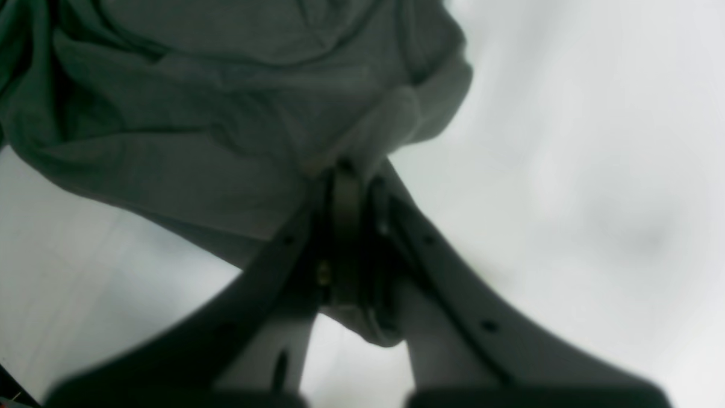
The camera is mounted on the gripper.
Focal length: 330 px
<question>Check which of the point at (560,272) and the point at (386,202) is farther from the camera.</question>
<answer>The point at (560,272) is deeper.</answer>
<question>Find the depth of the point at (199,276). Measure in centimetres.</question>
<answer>Roughly 22.0 cm from the viewpoint.</answer>
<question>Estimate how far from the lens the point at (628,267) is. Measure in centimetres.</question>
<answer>Around 16.1 cm.</answer>
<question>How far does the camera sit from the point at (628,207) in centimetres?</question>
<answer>Around 16.3 cm.</answer>
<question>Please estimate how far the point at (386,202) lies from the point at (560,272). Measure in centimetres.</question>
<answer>Best guess: 12.3 cm.</answer>
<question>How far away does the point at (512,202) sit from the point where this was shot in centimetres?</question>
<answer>Maybe 17.6 cm.</answer>
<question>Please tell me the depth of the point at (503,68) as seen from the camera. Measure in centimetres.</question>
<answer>18.4 cm, roughly.</answer>
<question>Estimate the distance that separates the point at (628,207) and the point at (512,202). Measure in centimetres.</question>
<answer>Close to 5.4 cm.</answer>
